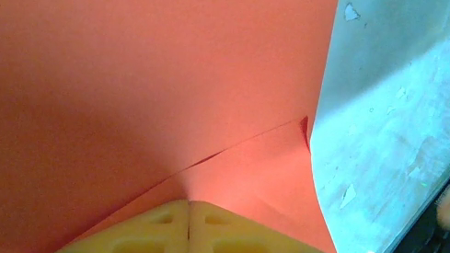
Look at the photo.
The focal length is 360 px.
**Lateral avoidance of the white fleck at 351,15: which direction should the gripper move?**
Left.

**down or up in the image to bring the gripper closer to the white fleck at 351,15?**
Up.

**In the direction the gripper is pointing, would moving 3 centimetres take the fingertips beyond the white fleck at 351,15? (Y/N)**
N.

